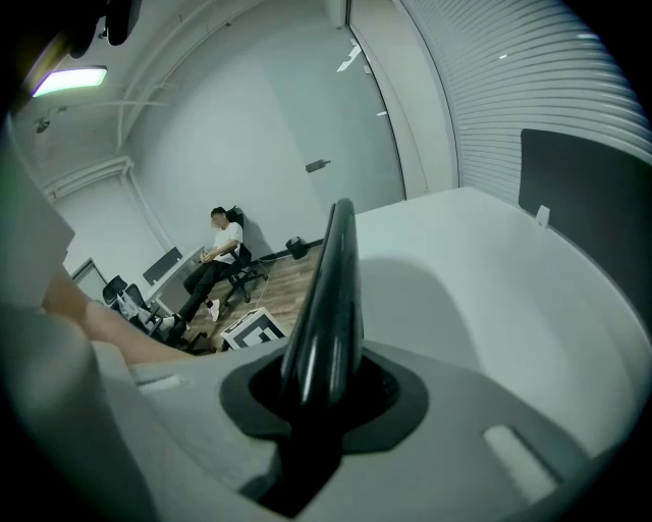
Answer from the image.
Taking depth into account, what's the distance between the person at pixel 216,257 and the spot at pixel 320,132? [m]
Around 1.786 meters, point to point.
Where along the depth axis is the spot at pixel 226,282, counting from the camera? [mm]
I'd estimate 2316 millimeters.
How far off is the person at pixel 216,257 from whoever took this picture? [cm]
Looks like 152.8 centimeters.
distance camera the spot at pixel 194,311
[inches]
Roughly 45.7 inches.
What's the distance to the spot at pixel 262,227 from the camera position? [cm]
It's about 208.1 centimeters away.
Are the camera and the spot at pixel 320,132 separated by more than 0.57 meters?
Yes.
